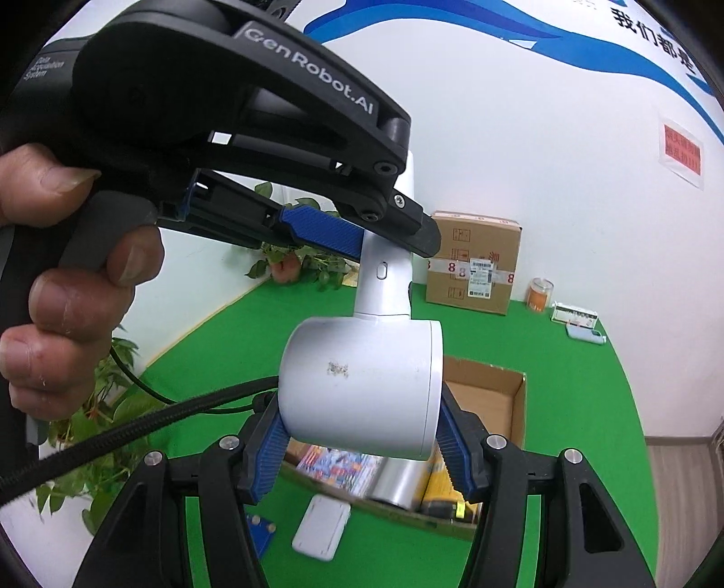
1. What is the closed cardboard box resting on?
The green table.
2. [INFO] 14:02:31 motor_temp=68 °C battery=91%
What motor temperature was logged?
The logged motor temperature was 68 °C.
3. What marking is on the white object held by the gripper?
It has a small, brownish, worn smudge on its rounded side.
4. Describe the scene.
A hand holds a black gripper that is grasping a white device with a rounded head above a green table. On the table are an open cardboard box with various items in it, a closed cardboard box and a few small objects. Leafy plants are on the left, and the white wall behind has a blue wave design.
5. Are the camera and the blue board located at (260, 532) more than 70 cm apart? (Y/N)
N
